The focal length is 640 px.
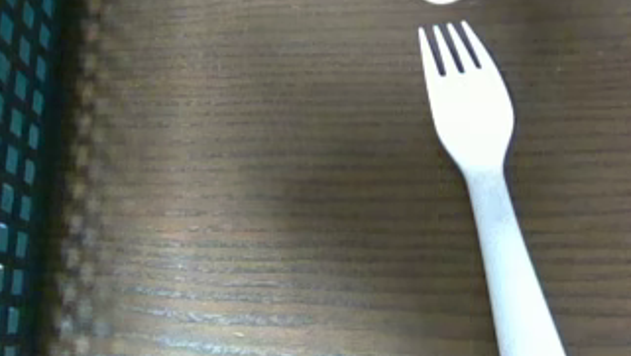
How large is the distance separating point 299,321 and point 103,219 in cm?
7.8

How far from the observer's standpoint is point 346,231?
22.0 cm

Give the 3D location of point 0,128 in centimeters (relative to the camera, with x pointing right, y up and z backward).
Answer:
(-9.2, 1.4, -17.8)

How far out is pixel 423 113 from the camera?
0.229 m

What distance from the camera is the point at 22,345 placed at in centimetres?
19.6

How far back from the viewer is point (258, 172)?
22.5 centimetres

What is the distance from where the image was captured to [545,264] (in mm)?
217

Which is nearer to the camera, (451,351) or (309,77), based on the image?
(451,351)

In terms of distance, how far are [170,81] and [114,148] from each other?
0.032 m

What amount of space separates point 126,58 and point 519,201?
14.9cm

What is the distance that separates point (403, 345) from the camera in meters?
0.211

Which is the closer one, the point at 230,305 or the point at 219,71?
the point at 230,305

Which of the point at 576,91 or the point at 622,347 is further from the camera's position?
the point at 576,91

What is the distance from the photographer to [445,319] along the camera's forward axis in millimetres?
212

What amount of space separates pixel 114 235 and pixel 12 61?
68mm

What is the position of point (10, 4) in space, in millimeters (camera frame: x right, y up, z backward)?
(-91, 52, -182)

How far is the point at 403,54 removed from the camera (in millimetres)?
235

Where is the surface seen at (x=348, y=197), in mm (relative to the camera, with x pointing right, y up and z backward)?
(11, -7, -222)

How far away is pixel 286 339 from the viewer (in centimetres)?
21.1

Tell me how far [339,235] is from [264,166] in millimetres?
36

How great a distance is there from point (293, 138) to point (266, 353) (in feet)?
0.245
